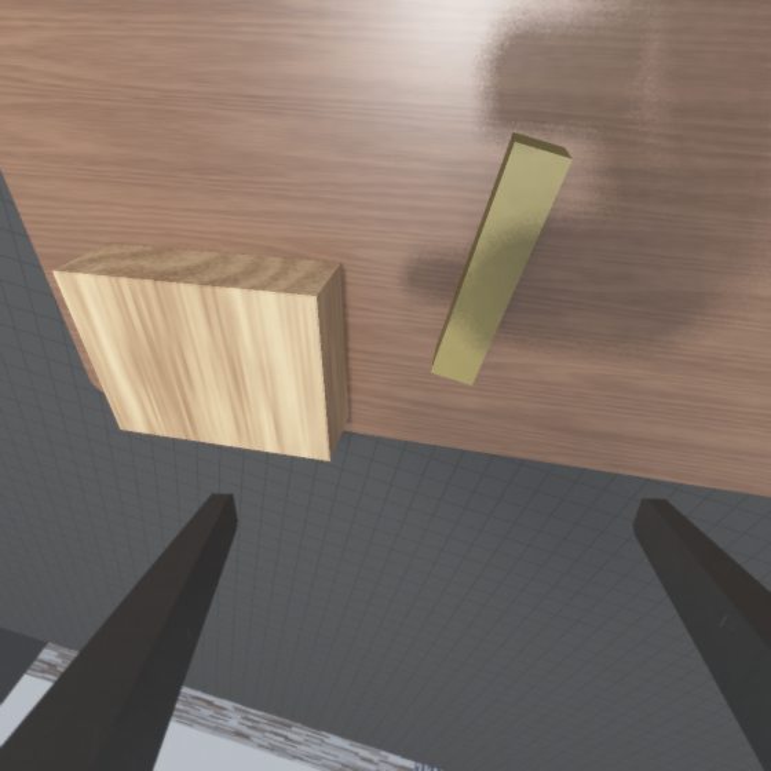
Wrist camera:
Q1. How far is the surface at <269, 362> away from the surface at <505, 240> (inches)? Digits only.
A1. 5

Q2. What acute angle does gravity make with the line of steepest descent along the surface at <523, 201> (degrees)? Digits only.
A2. 90

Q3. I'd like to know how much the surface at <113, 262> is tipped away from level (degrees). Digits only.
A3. 90

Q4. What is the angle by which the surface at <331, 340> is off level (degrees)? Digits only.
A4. 90

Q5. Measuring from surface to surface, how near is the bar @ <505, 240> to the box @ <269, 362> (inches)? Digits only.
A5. 2

